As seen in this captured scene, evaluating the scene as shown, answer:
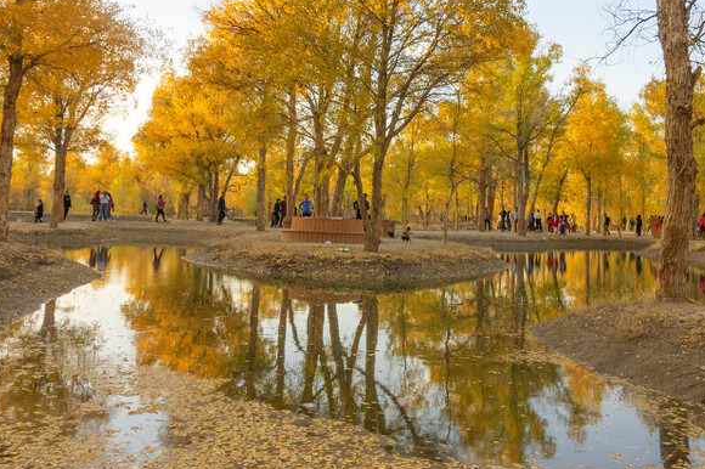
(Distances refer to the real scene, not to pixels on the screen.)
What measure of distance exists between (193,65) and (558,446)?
24.5 metres

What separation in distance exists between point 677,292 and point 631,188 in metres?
41.8

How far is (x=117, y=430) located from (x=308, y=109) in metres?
18.9

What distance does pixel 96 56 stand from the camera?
1856 cm

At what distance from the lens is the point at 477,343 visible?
38.6 feet

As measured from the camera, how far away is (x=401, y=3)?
19.3 m

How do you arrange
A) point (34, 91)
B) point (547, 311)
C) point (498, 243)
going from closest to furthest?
1. point (547, 311)
2. point (34, 91)
3. point (498, 243)

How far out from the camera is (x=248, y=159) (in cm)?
4001

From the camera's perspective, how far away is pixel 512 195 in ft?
201

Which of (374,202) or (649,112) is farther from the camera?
(649,112)

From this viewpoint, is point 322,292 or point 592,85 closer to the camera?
point 322,292

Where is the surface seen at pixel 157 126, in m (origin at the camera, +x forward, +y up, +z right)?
(41.33, 6.60, -11.63)

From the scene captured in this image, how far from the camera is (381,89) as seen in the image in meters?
19.8

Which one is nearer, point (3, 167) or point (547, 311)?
point (547, 311)

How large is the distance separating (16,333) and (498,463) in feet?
27.7

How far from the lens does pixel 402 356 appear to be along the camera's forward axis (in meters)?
10.7

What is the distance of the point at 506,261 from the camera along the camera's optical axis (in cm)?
2895

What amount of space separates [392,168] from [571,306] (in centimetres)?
3644

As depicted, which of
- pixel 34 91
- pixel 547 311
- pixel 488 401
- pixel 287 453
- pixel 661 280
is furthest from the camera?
pixel 34 91

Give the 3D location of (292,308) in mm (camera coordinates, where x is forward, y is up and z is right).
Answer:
(15212, -1565, -1274)

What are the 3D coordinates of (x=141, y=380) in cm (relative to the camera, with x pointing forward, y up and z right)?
(861, -175, -253)

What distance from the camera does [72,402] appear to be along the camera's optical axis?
7.59 m

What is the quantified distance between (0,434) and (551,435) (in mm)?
5195
